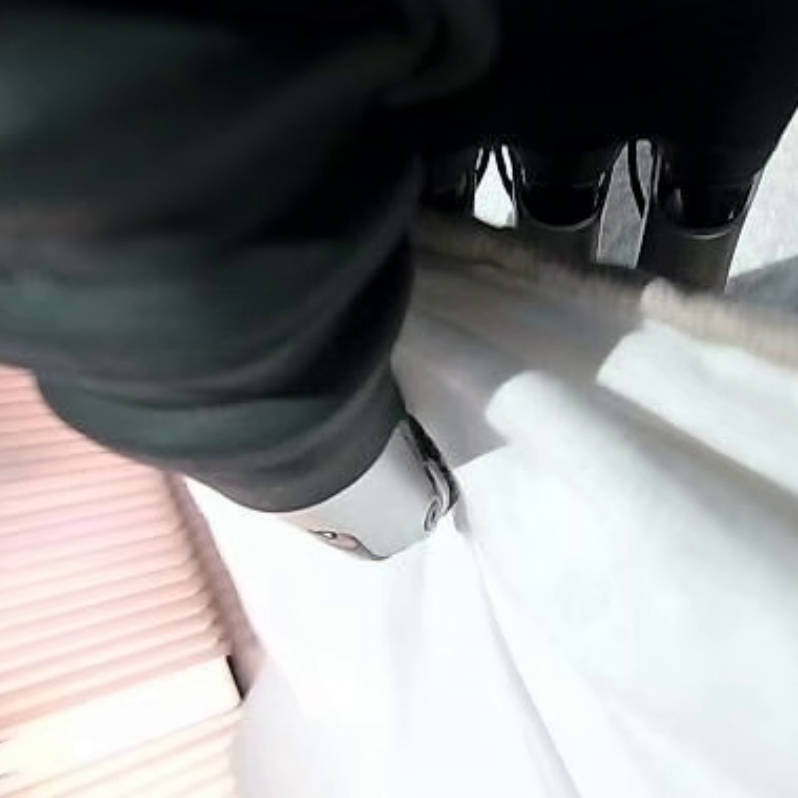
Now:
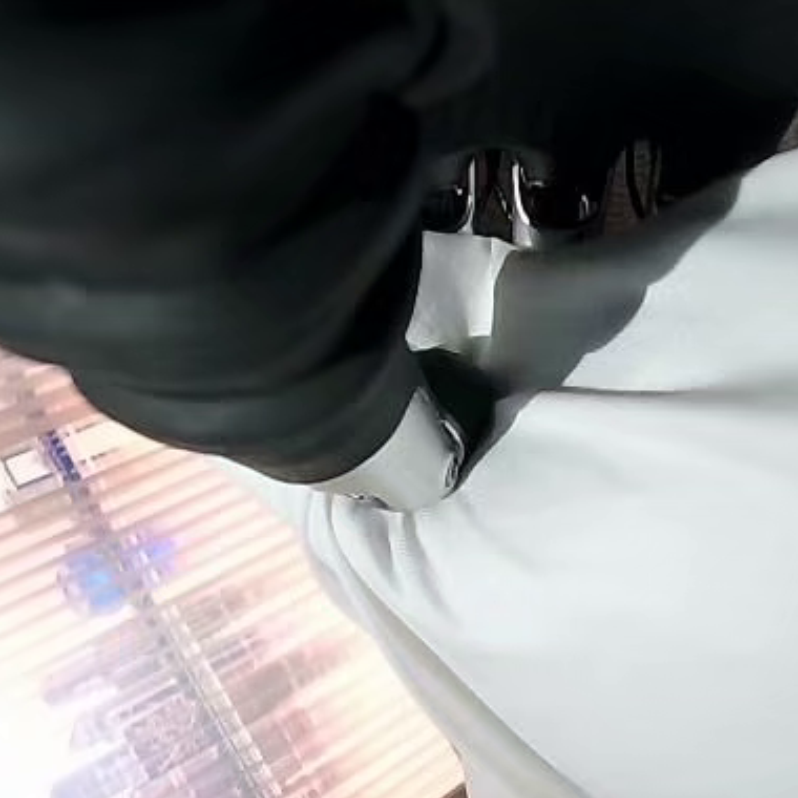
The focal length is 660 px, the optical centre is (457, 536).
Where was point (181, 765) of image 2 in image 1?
out of view
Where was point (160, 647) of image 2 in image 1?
out of view
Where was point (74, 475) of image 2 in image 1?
out of view
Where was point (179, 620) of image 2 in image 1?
out of view
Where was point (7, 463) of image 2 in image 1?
out of view
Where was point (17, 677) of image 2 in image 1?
out of view
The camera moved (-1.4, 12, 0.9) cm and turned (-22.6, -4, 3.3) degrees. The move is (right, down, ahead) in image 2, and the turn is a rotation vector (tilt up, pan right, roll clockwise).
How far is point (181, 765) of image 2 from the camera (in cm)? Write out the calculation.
Match in image 1: out of view, so can't triangulate
Estimated depth ≈ 108.0 cm
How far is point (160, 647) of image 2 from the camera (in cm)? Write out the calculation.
Match in image 1: out of view, so can't triangulate
Estimated depth ≈ 112.0 cm
